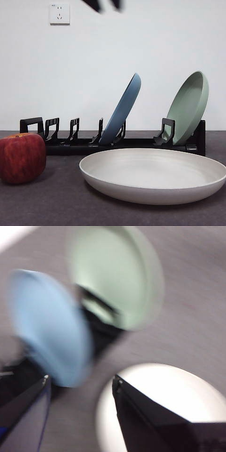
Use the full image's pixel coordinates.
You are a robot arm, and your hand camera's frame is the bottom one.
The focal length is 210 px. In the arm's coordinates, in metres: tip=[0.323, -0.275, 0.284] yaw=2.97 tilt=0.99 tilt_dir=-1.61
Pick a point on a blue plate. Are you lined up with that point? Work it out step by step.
Blue plate: at (51, 325)
Spot straight below the gripper: (115, 450)
Error right in the picture ~ -0.097 m
Error up in the picture ~ 0.203 m
Picture right, in the arm's axes = (cos(yaw), sin(yaw)) = (cos(2.97), sin(2.97)) = (-0.985, 0.171)
Picture up, in the arm's axes = (-sin(yaw), cos(yaw)) = (-0.171, -0.985)
Move = error right * picture right + error up * picture up = -0.097 * (-0.985, 0.171) + 0.203 * (-0.171, -0.985) = (0.061, -0.217) m
New position = tip + move = (0.323, -0.275) + (0.061, -0.217) = (0.384, -0.492) m
Distance to move = sqrt(0.061**2 + (-0.217)**2) = 0.225 m
Lined up (within 0.02 m)? 0.225 >= 0.02, so no
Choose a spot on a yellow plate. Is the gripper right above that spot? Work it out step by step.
Yellow plate: at (178, 391)
Spot straight below the gripper: (115, 450)
Error right in the picture ~ 0.118 m
Error up in the picture ~ 0.088 m
Picture right, in the arm's axes = (cos(yaw), sin(yaw)) = (cos(2.97), sin(2.97)) = (-0.985, 0.171)
Picture up, in the arm's axes = (-sin(yaw), cos(yaw)) = (-0.171, -0.985)
Move = error right * picture right + error up * picture up = 0.118 * (-0.985, 0.171) + 0.088 * (-0.171, -0.985) = (-0.131, -0.067) m
New position = tip + move = (0.323, -0.275) + (-0.131, -0.067) = (0.192, -0.342) m
Distance to move = sqrt((-0.131)**2 + (-0.067)**2) = 0.147 m
Lined up (within 0.02 m)? 0.147 >= 0.02, so no
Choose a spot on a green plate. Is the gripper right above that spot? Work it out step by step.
Green plate: at (116, 272)
Spot straight below the gripper: (115, 450)
Error right in the picture ~ 0.038 m
Error up in the picture ~ 0.293 m
Picture right, in the arm's axes = (cos(yaw), sin(yaw)) = (cos(2.97), sin(2.97)) = (-0.985, 0.171)
Picture up, in the arm's axes = (-sin(yaw), cos(yaw)) = (-0.171, -0.985)
Move = error right * picture right + error up * picture up = 0.038 * (-0.985, 0.171) + 0.293 * (-0.171, -0.985) = (-0.088, -0.282) m
New position = tip + move = (0.323, -0.275) + (-0.088, -0.282) = (0.235, -0.557) m
Distance to move = sqrt((-0.088)**2 + (-0.282)**2) = 0.295 m
Lined up (within 0.02 m)? 0.295 >= 0.02, so no
